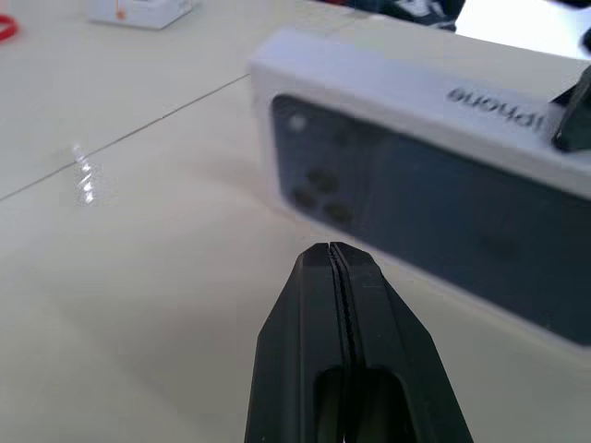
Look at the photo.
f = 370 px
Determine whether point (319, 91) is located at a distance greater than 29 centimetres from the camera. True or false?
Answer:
False.
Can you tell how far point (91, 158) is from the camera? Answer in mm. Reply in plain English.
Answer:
The camera sees point (91, 158) at a depth of 239 millimetres.
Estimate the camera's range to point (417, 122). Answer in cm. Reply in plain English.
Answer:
Looking through the camera, point (417, 122) is about 12 centimetres away.
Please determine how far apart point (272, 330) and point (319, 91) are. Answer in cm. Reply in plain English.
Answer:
The segment joining point (272, 330) and point (319, 91) has a length of 9 centimetres.
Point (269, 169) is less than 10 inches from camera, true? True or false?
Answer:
True.
